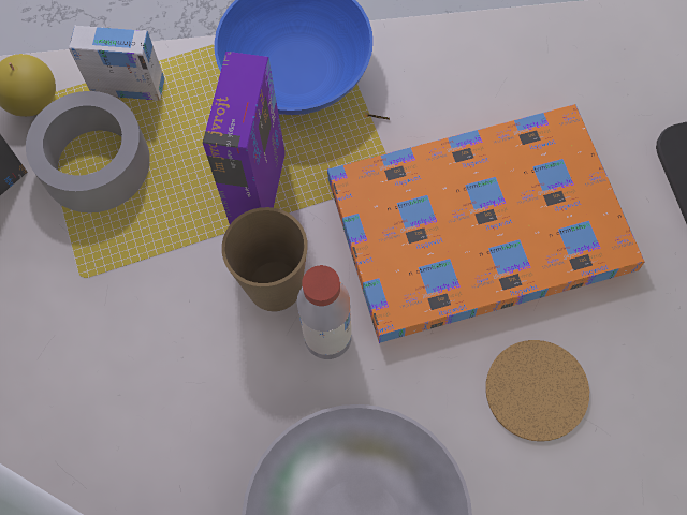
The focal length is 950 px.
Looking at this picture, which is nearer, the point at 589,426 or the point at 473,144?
the point at 589,426

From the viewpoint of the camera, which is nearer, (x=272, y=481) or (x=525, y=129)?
(x=272, y=481)

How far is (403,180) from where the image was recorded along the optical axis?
91.0cm

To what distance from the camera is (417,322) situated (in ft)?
2.807

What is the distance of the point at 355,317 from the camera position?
2.901 feet

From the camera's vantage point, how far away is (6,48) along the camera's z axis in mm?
1992

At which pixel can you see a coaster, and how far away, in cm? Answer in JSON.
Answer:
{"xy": [537, 391], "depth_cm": 85.0}

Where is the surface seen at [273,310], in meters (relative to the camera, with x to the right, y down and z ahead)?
(-0.066, 0.050, 0.884)

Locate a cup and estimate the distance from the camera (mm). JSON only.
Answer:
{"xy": [266, 256], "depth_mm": 892}

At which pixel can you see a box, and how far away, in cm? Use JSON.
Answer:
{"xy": [481, 222], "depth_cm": 89.1}

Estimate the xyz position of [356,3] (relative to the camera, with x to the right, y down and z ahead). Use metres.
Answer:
(0.013, -0.255, 0.954)

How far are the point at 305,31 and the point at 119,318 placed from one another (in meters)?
0.356

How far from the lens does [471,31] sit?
3.284ft

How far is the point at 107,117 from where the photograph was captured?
0.934m

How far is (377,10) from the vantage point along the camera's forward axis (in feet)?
6.581

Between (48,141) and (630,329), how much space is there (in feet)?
1.908

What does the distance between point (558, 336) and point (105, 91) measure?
0.513m

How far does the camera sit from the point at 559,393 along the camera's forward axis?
33.40 inches

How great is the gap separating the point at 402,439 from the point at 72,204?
1.276 ft

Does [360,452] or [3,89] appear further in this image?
[3,89]
